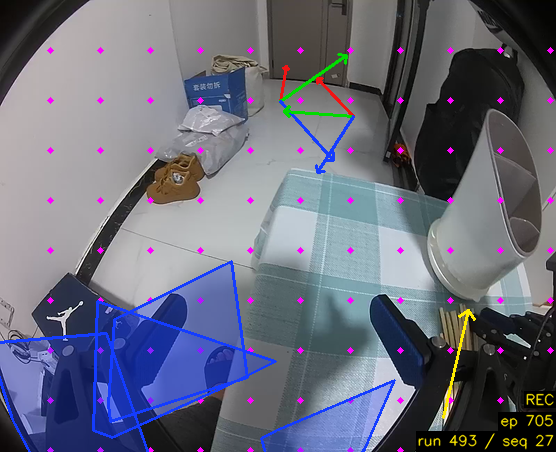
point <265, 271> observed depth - 19.6 cm
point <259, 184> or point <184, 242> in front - point <184, 242>
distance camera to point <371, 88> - 172.2 cm
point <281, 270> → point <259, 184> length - 73.4 cm
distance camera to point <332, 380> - 13.8 cm
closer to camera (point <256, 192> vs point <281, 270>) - point <281, 270>
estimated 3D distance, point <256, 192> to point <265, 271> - 69.3 cm
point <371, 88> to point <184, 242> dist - 232.4 cm
